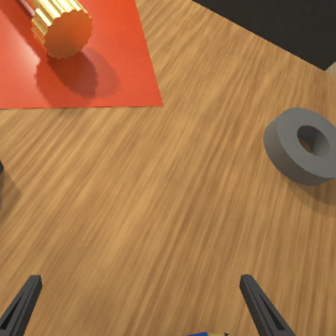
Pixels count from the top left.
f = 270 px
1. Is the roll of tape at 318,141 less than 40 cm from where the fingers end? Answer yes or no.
yes
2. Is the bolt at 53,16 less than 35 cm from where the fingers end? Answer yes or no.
yes
